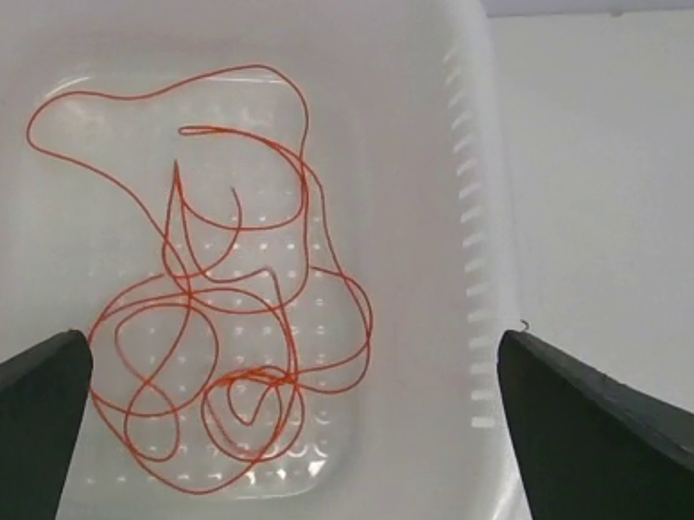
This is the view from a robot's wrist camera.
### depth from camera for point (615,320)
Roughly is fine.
About 49 centimetres.

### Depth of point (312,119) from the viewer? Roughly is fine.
It's roughly 47 centimetres from the lens.

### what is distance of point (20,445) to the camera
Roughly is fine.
Point (20,445) sits about 11 centimetres away.

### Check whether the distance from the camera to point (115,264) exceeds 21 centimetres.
yes

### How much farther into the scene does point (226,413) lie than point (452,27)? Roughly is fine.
Point (226,413) is 7 centimetres farther back.

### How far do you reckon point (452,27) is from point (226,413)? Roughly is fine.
approx 25 centimetres

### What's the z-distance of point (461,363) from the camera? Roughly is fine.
Looks like 33 centimetres.

